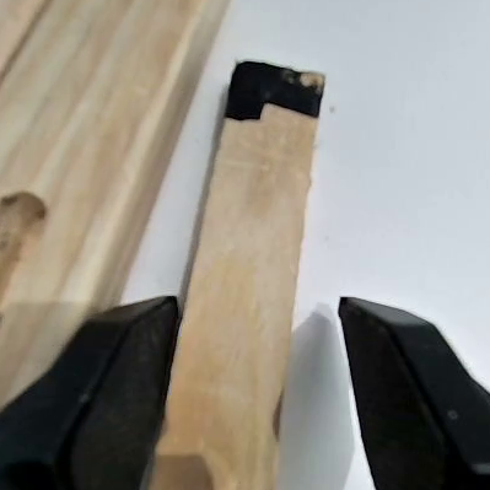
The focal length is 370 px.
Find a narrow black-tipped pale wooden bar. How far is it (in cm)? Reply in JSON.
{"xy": [263, 192], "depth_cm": 10.3}
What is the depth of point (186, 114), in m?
0.131
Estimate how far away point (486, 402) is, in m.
0.059
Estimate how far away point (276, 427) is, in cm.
7.9
